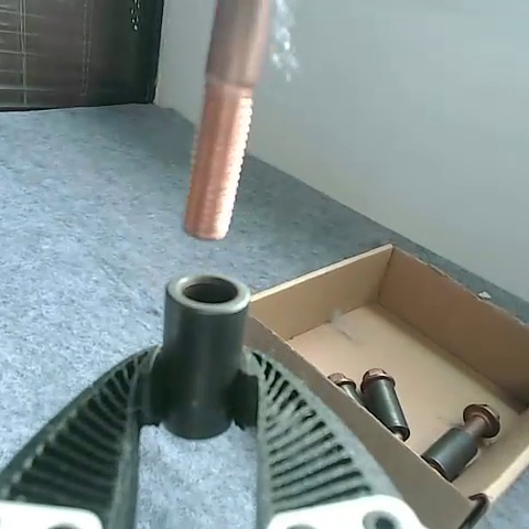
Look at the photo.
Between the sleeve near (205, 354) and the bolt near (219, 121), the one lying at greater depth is the sleeve.
